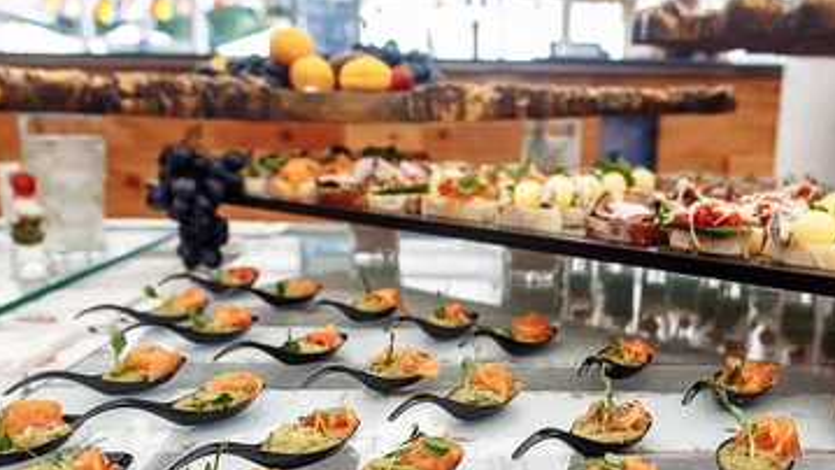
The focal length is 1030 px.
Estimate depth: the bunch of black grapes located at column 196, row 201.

32.7 inches.

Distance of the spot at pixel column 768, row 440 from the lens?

18.3 inches.

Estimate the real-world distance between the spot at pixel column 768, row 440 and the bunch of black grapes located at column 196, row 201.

21.1 inches.

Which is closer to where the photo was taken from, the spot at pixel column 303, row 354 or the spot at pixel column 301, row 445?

The spot at pixel column 301, row 445.

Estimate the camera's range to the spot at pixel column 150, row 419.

20.8 inches.

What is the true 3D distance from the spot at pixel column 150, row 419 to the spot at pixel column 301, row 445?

4.2 inches.

